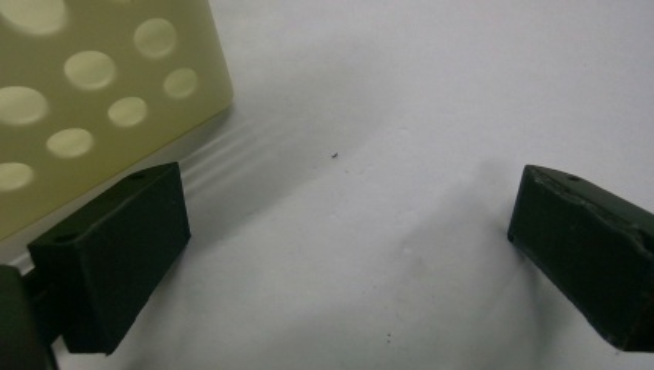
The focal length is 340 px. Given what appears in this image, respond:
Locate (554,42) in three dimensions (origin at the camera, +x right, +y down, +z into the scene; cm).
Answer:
(9.0, -5.6, 13.1)

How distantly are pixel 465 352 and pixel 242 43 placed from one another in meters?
0.12

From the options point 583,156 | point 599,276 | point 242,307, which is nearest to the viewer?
point 599,276

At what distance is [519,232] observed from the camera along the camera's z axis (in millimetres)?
87

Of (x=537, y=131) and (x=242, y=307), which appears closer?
(x=242, y=307)

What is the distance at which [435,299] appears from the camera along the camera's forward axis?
0.293 ft

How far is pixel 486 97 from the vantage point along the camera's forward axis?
118 millimetres

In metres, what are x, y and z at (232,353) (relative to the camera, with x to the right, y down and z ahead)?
(-0.024, 0.042, 0.084)

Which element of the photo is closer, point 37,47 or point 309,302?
point 37,47

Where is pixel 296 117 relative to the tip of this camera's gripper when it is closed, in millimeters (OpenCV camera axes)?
(-15, -18, 5)

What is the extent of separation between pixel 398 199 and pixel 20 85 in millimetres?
92

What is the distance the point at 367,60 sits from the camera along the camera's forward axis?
12.3 centimetres

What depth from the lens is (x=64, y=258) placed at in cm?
5.4

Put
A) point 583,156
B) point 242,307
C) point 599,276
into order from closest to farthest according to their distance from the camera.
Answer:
1. point 599,276
2. point 242,307
3. point 583,156

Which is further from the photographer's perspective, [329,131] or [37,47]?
[329,131]

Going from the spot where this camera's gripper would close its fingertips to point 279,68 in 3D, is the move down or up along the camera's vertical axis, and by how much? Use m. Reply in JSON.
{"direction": "up", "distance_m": 0.037}

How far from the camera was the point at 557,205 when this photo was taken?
6.8 cm

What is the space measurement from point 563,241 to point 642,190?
0.06 metres

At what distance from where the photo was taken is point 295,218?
9.8 centimetres

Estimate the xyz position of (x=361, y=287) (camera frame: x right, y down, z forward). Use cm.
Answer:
(0.9, 2.8, 9.0)

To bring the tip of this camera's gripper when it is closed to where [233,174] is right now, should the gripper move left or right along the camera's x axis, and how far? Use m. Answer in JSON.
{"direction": "left", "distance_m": 0.034}

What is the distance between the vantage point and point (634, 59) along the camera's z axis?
0.13 meters

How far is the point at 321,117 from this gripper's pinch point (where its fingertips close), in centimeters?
2.0

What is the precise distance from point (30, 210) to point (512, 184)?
0.14 metres

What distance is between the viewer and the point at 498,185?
0.340 ft
